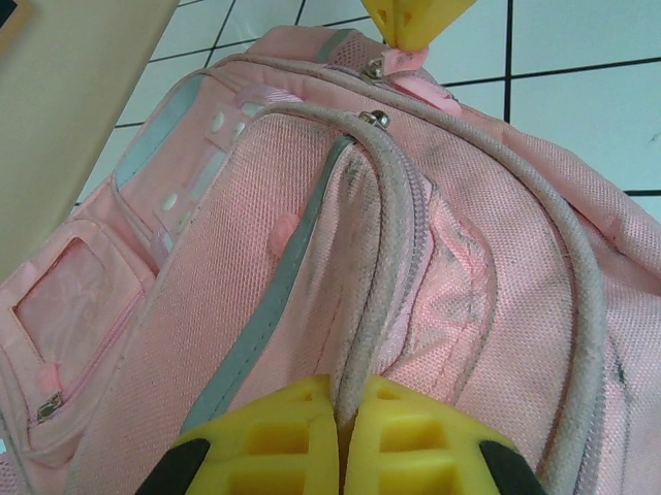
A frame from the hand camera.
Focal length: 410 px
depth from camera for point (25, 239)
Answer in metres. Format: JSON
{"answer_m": 0.399}
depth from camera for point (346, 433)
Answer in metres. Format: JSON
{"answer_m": 0.068}
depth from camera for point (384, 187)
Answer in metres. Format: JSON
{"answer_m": 0.103}
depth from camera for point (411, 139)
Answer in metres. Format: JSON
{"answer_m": 0.156}
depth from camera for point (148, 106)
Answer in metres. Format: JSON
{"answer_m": 0.441}
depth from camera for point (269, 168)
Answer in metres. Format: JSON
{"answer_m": 0.154}
